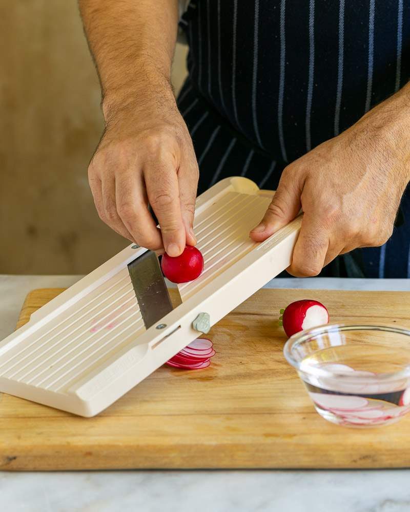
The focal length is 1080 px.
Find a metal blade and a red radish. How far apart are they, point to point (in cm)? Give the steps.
Metal blade: pixel (149, 288), depth ≈ 88.9 cm
Red radish: pixel (303, 316), depth ≈ 89.2 cm
Difference in the image plane ≈ 12.9 cm
Depth difference = 89.2 - 88.9 = 0.3 cm
Straight-line distance = √(difference in the image plane² + depth difference²) = √(12.9² + 0.3²) = 12.9 cm
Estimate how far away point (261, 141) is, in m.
1.093
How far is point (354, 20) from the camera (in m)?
0.990
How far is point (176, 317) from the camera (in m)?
0.815
